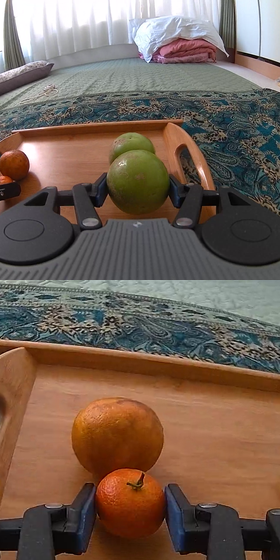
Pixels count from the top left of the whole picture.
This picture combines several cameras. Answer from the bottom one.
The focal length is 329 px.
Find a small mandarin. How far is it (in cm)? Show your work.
Location: (130, 504)
Endpoints: (130, 468), (130, 539)
Apparent size = 539 − 468 = 71 px
Real size ≈ 3.1 cm
Depth = focal length × real size / apparent size = 329 × 3.1 / 71 = 14.4 cm
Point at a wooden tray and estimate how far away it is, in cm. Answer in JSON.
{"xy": [179, 364], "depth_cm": 29.5}
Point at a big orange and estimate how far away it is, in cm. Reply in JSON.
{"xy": [117, 436], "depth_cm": 16.1}
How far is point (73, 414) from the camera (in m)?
0.237
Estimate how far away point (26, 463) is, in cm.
19.2
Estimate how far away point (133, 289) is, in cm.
56.3
